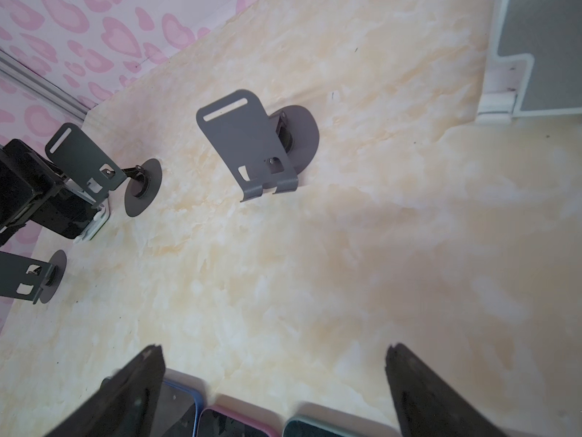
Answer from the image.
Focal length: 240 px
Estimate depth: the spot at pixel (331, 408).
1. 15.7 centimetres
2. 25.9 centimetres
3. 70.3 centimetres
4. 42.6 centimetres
1
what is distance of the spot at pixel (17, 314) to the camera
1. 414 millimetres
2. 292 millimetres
1
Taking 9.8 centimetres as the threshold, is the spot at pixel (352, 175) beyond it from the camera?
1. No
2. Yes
2
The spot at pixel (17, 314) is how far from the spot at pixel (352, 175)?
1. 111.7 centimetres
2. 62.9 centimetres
2
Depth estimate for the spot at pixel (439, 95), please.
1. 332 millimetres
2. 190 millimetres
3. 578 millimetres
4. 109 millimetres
2
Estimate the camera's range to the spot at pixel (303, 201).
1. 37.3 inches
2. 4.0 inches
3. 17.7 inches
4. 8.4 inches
4
